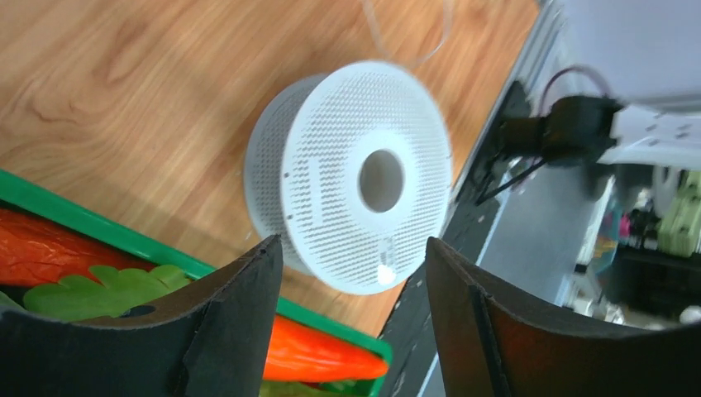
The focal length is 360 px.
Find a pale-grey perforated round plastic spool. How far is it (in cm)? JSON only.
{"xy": [349, 169], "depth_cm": 28.7}
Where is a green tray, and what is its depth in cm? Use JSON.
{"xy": [22, 194], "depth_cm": 16.6}
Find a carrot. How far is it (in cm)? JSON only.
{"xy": [312, 357], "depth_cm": 26.6}
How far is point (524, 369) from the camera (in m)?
0.062
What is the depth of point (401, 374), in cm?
44.8
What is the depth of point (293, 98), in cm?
30.0
